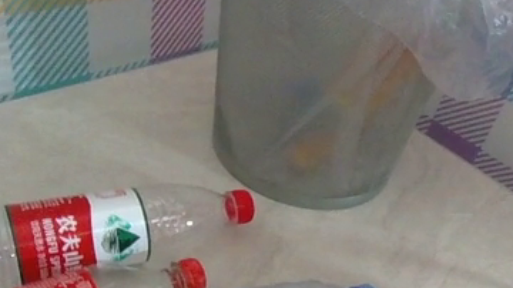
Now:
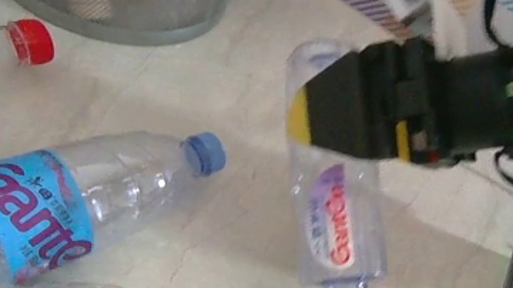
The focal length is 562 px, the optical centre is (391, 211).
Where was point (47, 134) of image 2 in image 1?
[240, 280]
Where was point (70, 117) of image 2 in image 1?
[258, 266]
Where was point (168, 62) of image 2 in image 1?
[337, 223]
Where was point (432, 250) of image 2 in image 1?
out of view
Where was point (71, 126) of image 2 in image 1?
[259, 273]
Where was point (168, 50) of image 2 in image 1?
[338, 214]
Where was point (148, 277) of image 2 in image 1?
out of view
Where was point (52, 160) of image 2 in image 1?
out of view
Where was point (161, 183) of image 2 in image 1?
out of view
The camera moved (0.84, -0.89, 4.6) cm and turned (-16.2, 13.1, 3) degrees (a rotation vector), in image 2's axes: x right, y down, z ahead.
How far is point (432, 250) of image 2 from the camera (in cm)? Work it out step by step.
Match in image 1: out of view, so can't triangulate
Depth: about 51.4 cm
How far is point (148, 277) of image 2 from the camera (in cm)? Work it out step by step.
Match in image 1: out of view, so can't triangulate
Depth: about 38.2 cm
